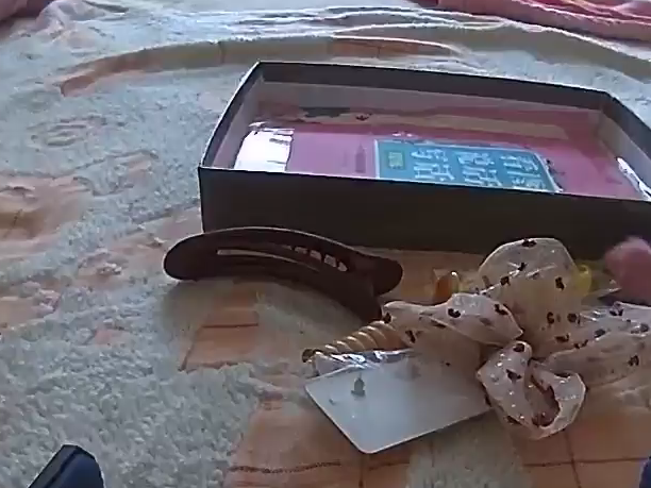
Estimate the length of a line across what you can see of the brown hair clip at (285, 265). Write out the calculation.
Actual size ≈ 10.1 cm
Edges: (179, 242), (393, 289)
Apparent size = sqrt((393 - 179)^2 + (289 - 242)^2) = 219 px
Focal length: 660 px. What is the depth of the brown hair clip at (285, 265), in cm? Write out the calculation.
Distance from the camera = focal length * actual size / apparent size = 660 * 10.1 / 219 = 30.4 cm
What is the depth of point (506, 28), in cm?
74.9
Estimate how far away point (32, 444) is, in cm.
20.9
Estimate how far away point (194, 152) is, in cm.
43.9
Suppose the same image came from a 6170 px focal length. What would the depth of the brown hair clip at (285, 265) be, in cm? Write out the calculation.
Distance from the camera = focal length * actual size / apparent size = 6170 * 10.1 / 219 = 284.6 cm
